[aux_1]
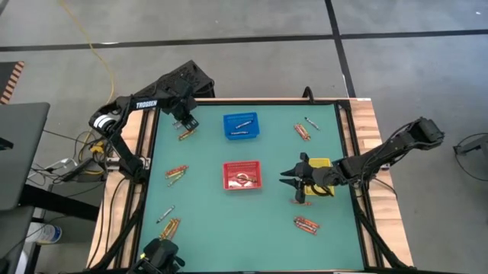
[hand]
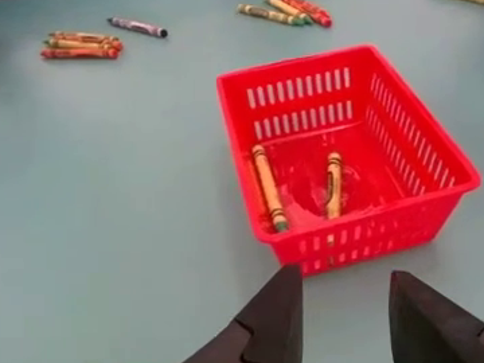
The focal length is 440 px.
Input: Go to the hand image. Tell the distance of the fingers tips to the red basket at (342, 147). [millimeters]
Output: 224 millimetres
